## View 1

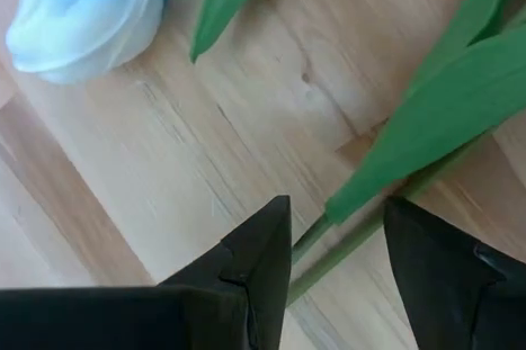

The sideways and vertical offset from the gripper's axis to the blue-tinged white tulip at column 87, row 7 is 6.9 cm to the left and 5.8 cm up.
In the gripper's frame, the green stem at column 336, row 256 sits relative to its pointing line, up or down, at 2.0 cm down.
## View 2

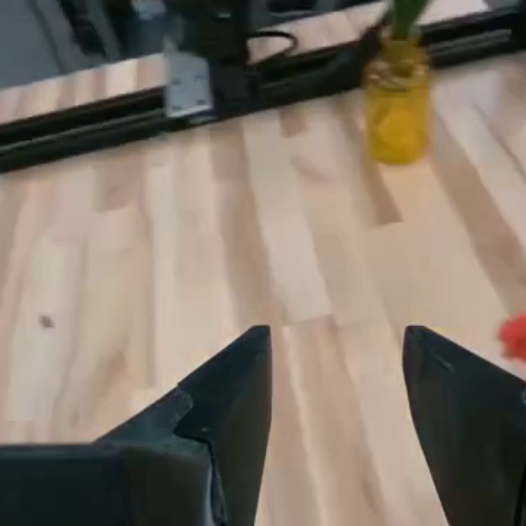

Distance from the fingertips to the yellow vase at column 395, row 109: 38.8 cm.
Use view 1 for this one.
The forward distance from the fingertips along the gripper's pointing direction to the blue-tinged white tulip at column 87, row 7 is 0.8 cm.
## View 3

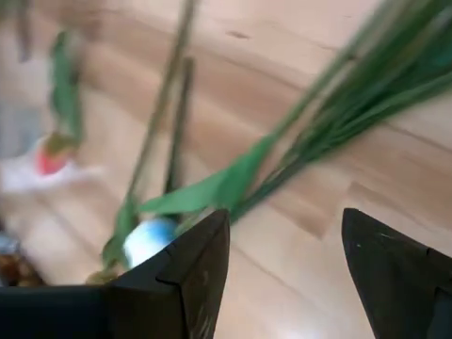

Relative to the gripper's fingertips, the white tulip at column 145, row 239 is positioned 9.4 cm to the left, 7.2 cm down and 9.8 cm forward.
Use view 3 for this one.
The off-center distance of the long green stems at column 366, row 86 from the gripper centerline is 4.2 cm to the right.
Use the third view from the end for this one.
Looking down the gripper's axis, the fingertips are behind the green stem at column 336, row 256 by 0.7 cm.
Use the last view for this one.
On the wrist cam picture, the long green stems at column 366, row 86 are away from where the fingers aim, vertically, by 4.2 cm up.
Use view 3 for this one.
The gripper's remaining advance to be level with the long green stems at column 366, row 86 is 5.7 cm.
